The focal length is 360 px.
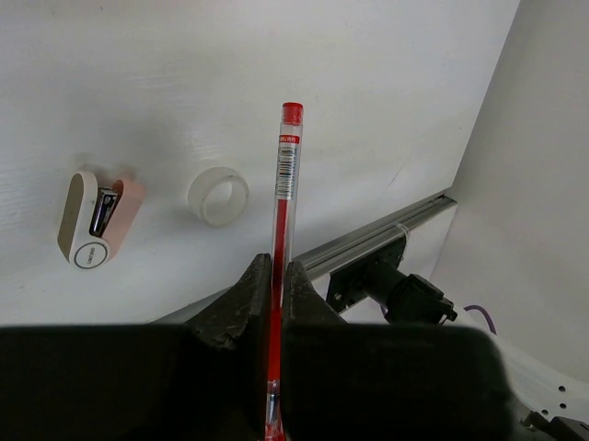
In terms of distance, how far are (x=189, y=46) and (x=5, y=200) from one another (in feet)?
0.498

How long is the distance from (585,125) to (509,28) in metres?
0.197

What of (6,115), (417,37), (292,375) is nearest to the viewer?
(292,375)

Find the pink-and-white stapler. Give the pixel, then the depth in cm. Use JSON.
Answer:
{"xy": [93, 216], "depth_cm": 23.3}

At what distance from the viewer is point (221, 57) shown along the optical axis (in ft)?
0.872

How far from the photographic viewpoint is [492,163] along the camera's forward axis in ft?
2.269

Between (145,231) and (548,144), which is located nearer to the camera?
(145,231)

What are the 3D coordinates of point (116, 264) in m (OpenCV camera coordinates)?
(-0.143, 0.032, 0.288)

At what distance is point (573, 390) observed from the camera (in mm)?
409

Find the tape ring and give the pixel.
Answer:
(218, 195)

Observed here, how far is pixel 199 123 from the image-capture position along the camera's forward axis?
279 millimetres

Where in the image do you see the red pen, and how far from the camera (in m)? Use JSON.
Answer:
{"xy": [281, 211], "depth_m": 0.137}

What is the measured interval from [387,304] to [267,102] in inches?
14.71

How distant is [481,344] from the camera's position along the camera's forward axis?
0.107 ft

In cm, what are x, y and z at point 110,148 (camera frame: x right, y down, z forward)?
(-12.4, -5.1, 24.3)

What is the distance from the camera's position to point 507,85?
2.096ft

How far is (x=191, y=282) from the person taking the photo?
35.5cm

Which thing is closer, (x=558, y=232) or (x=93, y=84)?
(x=93, y=84)

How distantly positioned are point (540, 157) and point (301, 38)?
53.8cm

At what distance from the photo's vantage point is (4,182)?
0.691 feet
